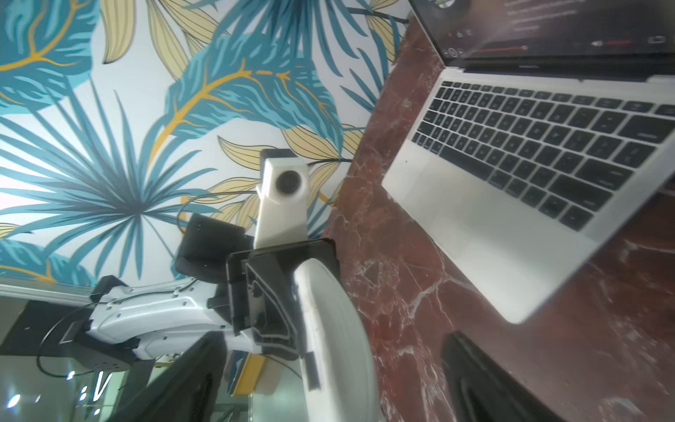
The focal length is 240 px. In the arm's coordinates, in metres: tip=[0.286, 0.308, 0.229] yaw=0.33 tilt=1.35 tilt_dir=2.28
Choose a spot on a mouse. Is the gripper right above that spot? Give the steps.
Mouse: pixel (332, 329)
Spot straight below the gripper: (574, 377)
Gap right in the picture: about -0.018 m
Gap up in the picture: about 0.009 m
Picture right, in the arm's axes = (cos(yaw), sin(yaw)) = (cos(0.33), sin(0.33)) = (0.946, 0.324)
Picture up, in the arm's axes = (-sin(yaw), cos(yaw)) = (-0.324, 0.946)
Move = gap right * picture right + gap up * picture up = -0.018 * (0.946, 0.324) + 0.009 * (-0.324, 0.946) = (-0.020, 0.003) m
New position = tip + move = (0.286, 0.308) + (-0.020, 0.003) = (0.266, 0.311) m
Distance to move = sqrt((-0.020)^2 + 0.003^2) = 0.02022 m
Lined up (within 0.02 m)? 0.02022 >= 0.02, so no
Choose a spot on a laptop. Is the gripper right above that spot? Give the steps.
Laptop: pixel (529, 164)
Spot straight below the gripper: (574, 377)
Gap right in the picture: about 0.054 m (measured parallel to the ground, though from here the point appears left of the landing spot)
Gap up in the picture: about 0.167 m
Picture right, in the arm's axes = (cos(yaw), sin(yaw)) = (cos(0.33), sin(0.33)) = (0.946, 0.324)
Picture up, in the arm's axes = (-sin(yaw), cos(yaw)) = (-0.324, 0.946)
Move = gap right * picture right + gap up * picture up = 0.054 * (0.946, 0.324) + 0.167 * (-0.324, 0.946) = (-0.003, 0.175) m
New position = tip + move = (0.286, 0.308) + (-0.003, 0.175) = (0.283, 0.483) m
Distance to move = sqrt((-0.003)^2 + 0.175^2) = 0.175 m
Lined up (within 0.02 m)? 0.175 >= 0.02, so no
